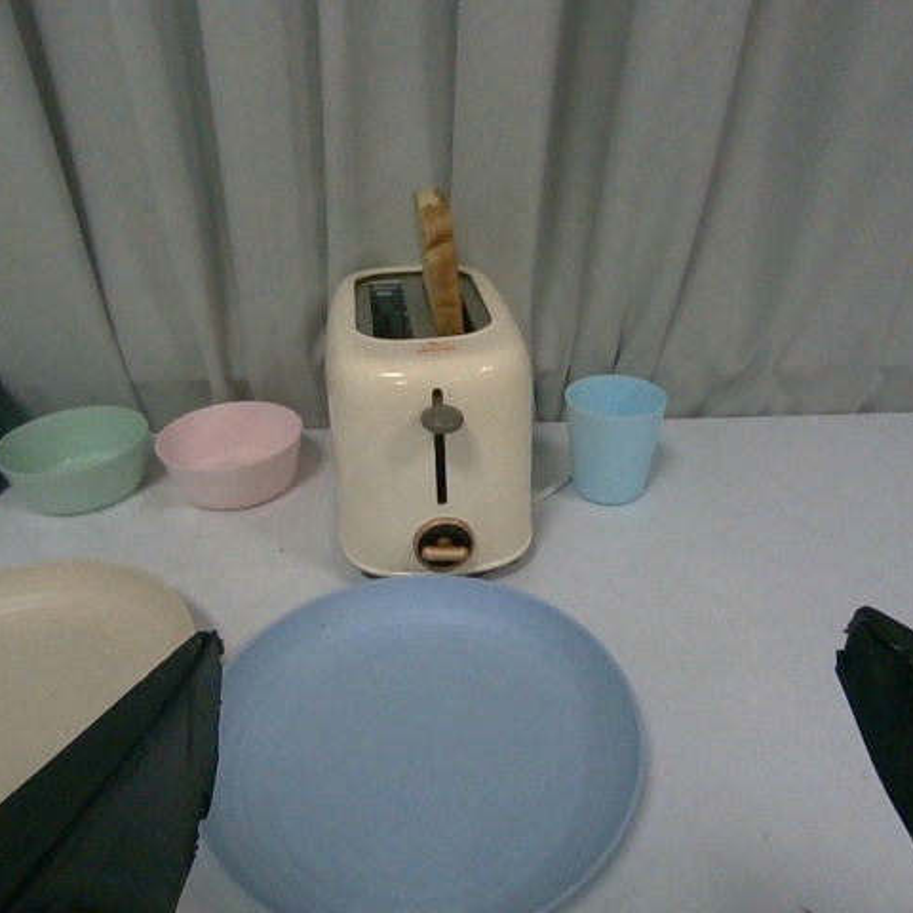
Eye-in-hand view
the toaster real width (inches)	5
length (the toaster) (inches)	7
real distance the blue plate at (430, 742) to the toaster at (430, 409) (inches)	7
